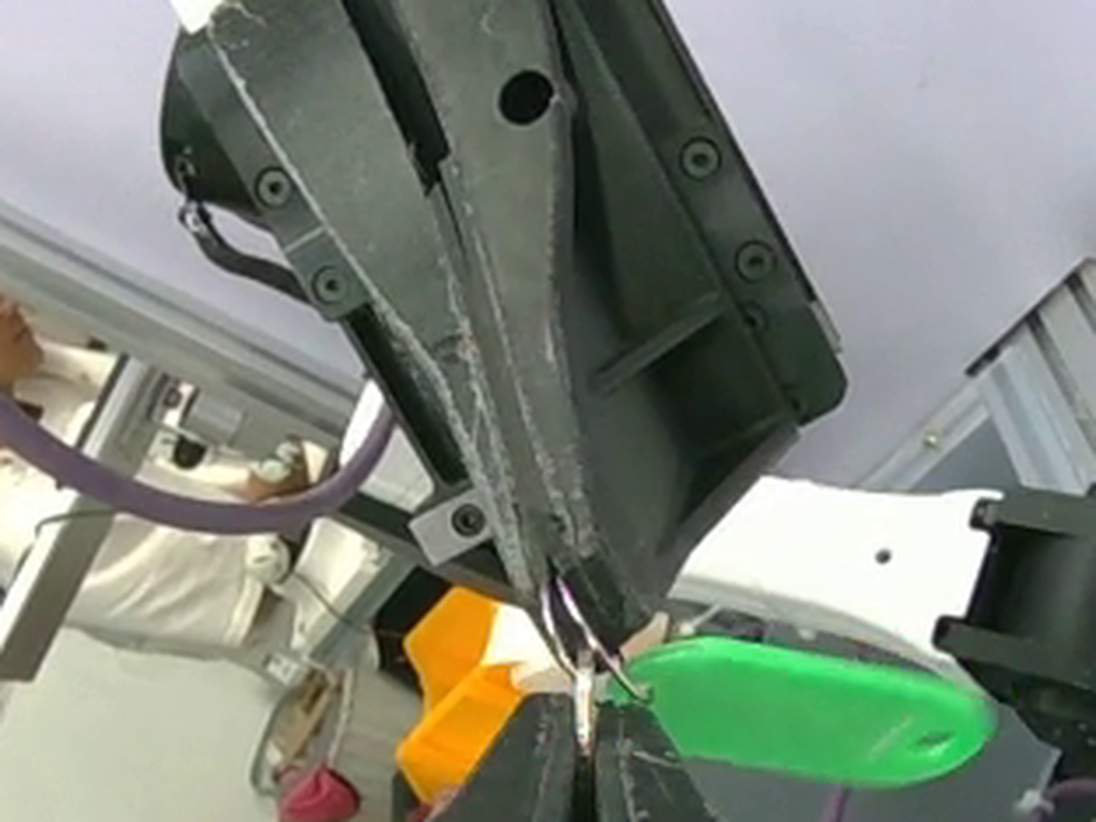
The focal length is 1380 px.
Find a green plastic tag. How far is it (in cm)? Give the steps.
Position in the image: (740, 701)
Endpoints: (798, 773), (818, 656)
Apparent size = sqrt((818 - 798)^2 + (773 - 656)^2) = 119 px
True size ≈ 1.4 cm
Distance from the camera = focal length * true size / apparent size = 1380 * 1.4 / 119 = 16.2 cm
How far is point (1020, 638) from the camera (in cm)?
46.9
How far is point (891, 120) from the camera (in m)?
0.673
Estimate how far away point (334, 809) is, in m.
2.723
